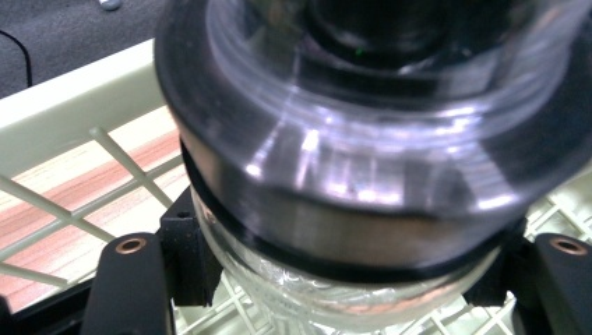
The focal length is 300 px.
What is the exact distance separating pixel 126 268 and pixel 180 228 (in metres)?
0.015

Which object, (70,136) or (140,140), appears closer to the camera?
(70,136)

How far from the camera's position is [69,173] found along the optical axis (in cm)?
23.4

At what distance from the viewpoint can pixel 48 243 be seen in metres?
0.210

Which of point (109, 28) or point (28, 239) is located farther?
point (109, 28)

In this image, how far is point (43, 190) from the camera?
22.8 centimetres

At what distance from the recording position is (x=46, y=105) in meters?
0.085

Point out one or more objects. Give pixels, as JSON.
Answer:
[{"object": "clear glass jar", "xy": [362, 173]}]

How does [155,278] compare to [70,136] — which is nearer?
[155,278]

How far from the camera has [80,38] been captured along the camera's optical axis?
1.119 m

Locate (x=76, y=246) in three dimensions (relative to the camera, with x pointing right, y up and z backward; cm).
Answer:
(-15.4, -5.5, -21.0)

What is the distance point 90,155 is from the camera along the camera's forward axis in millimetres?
240

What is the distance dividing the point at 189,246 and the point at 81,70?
2.52 inches

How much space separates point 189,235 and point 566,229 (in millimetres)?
246

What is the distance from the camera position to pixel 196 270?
0.074m

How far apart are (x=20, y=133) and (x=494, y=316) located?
242 millimetres

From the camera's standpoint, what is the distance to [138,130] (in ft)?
0.824

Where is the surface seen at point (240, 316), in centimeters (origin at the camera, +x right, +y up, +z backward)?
(-3.2, -8.6, -17.5)
